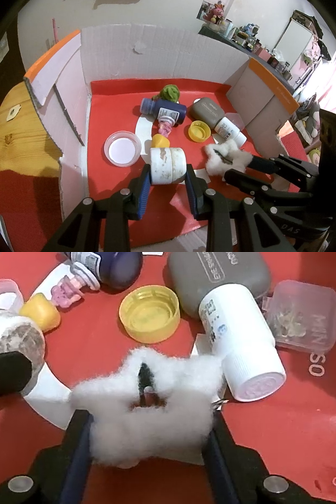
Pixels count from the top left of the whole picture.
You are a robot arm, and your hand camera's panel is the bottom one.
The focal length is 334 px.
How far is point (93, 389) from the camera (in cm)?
12.2
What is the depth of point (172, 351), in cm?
15.7
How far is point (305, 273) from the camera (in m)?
0.167
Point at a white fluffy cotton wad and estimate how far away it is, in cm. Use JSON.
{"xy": [147, 412], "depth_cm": 10.6}
